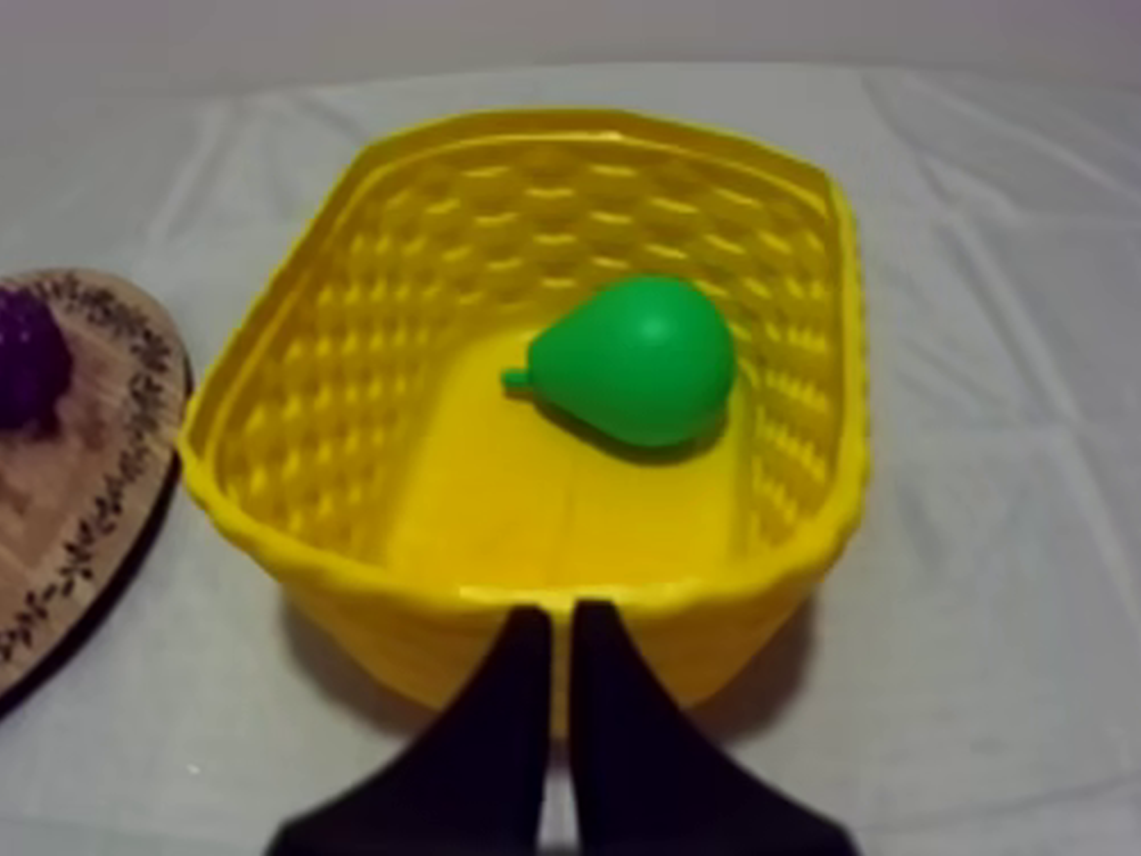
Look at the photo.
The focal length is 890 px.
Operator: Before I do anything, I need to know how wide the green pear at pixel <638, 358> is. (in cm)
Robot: 7.1
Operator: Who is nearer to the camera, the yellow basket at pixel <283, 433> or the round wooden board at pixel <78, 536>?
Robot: yellow basket
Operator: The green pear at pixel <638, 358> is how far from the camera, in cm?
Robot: 32.1
